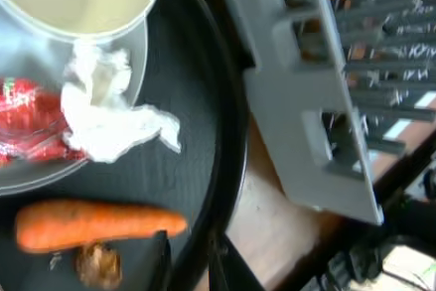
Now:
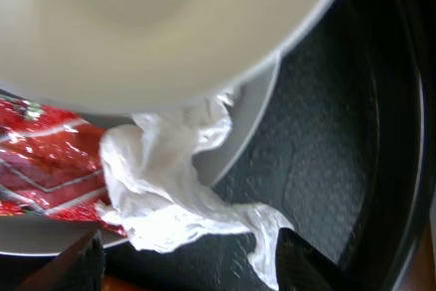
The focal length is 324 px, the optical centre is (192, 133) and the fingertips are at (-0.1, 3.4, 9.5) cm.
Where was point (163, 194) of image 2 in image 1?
[105, 117]
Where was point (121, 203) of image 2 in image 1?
[80, 130]
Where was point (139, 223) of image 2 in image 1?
[93, 140]
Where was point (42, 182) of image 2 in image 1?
[18, 135]
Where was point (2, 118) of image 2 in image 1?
out of view
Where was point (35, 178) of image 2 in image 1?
[13, 135]
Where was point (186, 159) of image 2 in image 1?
[112, 95]
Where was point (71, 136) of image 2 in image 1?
[31, 102]
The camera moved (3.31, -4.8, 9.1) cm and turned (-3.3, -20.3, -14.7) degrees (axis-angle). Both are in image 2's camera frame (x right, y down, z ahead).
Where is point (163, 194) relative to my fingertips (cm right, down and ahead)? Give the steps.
In image 1: (105, 117)
Lens distortion: small
With the camera's turn undone = (105, 117) rotated by (3.3, 20.3, 14.7) degrees = (230, 92)
Parallax in y = 92 - 194 = -102 px
Pixels from centre = 92 - 133 = -41 px
Depth = (focal length * move down - pixels from centre * move ahead) / parallax = (324 * (-4.8) - (-41) * 9.1) / (-102) = (-1555.2 - (-373.1)) / (-102) = -1182.1 / (-102) = 11.6 cm
Right of the camera = (x - centre x) * depth / focal length = (163 - 192) * 11.6 / 324 = -1.0 cm
Down from the camera = (y - centre y) * depth / focal length = (194 - 133) * 11.6 / 324 = 2.2 cm
From the fingertips = (right, down, depth) - fingertips = (-1.0, 2.2, 11.6) - (-0.1, 3.4, 9.5) = (-0.9, -1.2, 2.1) cm
Between the fingers? no
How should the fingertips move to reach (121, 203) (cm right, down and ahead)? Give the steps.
In image 1: (80, 130)
Lens distortion: small
With the camera's turn undone = (80, 130) rotated by (3.3, 20.3, 14.7) degrees = (204, 99)
Parallax in y = 99 - 203 = -104 px
Pixels from centre = 99 - 133 = -34 px
Depth = (focal length * move down - pixels from centre * move ahead) / parallax = (324 * (-4.8) - (-34) * 9.1) / (-104) = (-1555.2 - (-309.4)) / (-104) = -1245.8 / (-104) = 12.0 cm
Right of the camera = (x - centre x) * depth / focal length = (121 - 192) * 12.0 / 324 = -2.6 cm
Down from the camera = (y - centre y) * depth / focal length = (203 - 133) * 12.0 / 324 = 2.6 cm
From the fingertips = (right, down, depth) - fingertips = (-2.6, 2.6, 12.0) - (-0.1, 3.4, 9.5) = (-2.5, -0.8, 2.5) cm
Between the fingers? no
